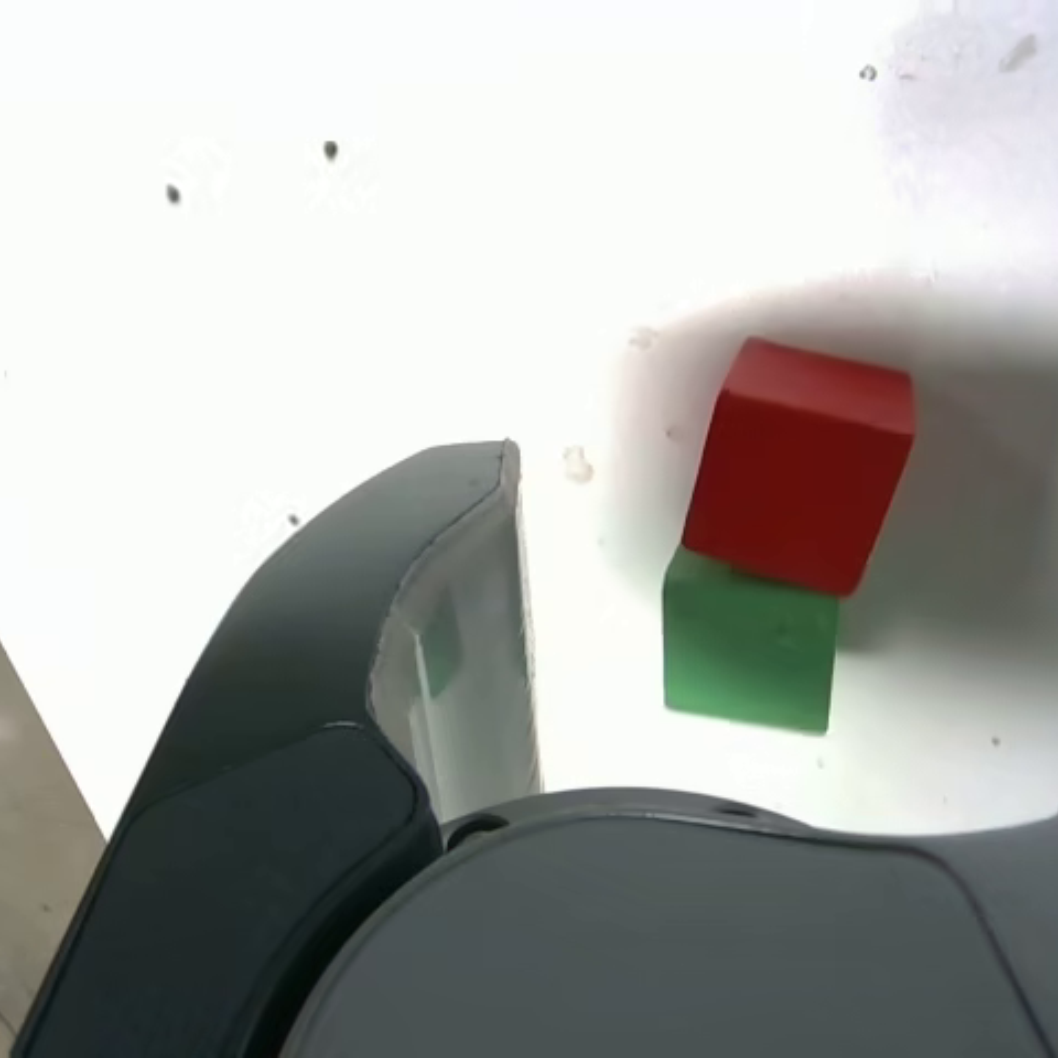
If you counted objects on each side of the photo's vertical midline, which side's count, left or right, would leave out the red cube seen at (810,441)? Answer: Left.
If you crop this photo a little at a time from the top edge, which of the green cube seen at (750,644) or the red cube seen at (810,441) gets cut off first? Answer: The red cube.
If you index the photo as a matrix with rows counted from the top, does the green cube seen at (750,644) sit in an earlier row than the red cube seen at (810,441)? Answer: No.
Would panning the wrist camera slightly left bring the green cube seen at (750,644) nearer the image centre? Answer: No.
